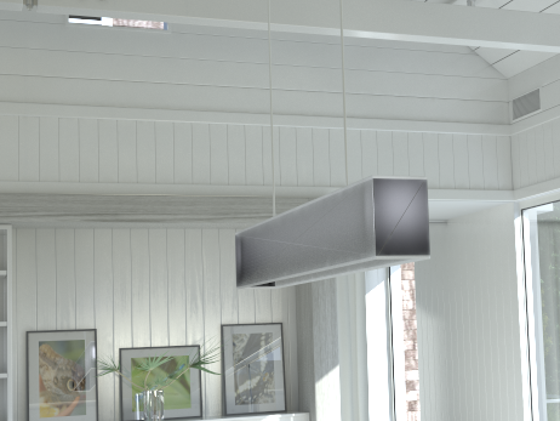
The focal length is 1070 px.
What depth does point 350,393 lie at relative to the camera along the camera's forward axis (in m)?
9.64

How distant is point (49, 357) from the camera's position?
26.3 feet

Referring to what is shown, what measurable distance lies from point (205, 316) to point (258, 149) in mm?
1352

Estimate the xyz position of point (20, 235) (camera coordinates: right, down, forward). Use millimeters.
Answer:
(-1882, 189, 8102)

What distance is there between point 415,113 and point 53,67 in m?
2.83

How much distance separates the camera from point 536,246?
8662 mm

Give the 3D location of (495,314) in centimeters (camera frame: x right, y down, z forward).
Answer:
(188, 91, 920)

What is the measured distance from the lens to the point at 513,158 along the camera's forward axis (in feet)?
29.2

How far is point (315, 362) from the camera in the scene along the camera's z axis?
26.8 ft

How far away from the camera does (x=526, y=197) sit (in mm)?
8662

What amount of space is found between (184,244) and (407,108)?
6.91 feet

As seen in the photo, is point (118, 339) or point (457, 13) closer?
point (457, 13)

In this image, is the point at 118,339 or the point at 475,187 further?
the point at 475,187

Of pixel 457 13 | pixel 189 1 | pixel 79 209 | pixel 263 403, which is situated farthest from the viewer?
pixel 263 403

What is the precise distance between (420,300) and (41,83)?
460 centimetres

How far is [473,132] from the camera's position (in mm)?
8846

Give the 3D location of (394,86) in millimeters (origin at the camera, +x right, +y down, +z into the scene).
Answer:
(936, -1010, 8704)

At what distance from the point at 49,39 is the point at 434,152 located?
311 cm

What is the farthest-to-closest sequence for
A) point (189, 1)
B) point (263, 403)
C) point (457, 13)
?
point (263, 403), point (457, 13), point (189, 1)

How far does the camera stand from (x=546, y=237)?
851 centimetres

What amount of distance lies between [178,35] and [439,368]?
4207 millimetres

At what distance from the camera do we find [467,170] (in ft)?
28.9

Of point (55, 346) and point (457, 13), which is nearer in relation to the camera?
point (457, 13)
